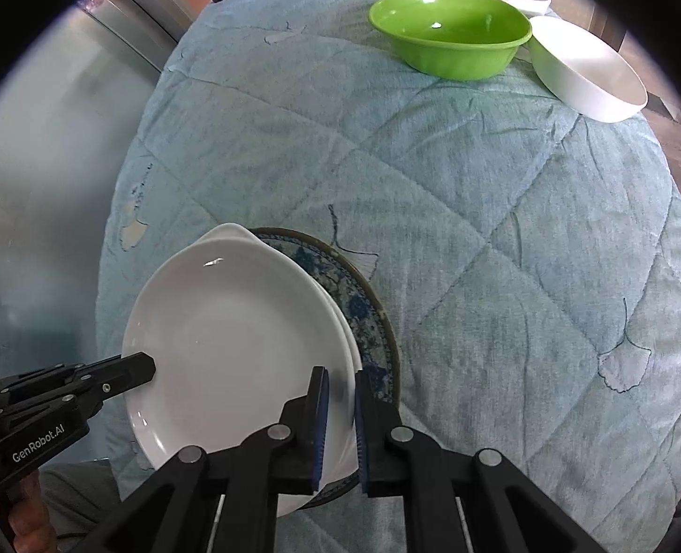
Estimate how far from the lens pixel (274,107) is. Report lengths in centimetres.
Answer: Approximately 21.8cm.
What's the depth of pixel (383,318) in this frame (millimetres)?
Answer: Approximately 142mm.
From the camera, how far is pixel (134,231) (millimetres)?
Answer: Approximately 240mm.
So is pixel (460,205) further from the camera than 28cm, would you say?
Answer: No.
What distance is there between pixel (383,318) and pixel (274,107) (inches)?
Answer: Approximately 8.0in.
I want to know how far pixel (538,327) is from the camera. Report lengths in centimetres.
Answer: Approximately 13.0cm.
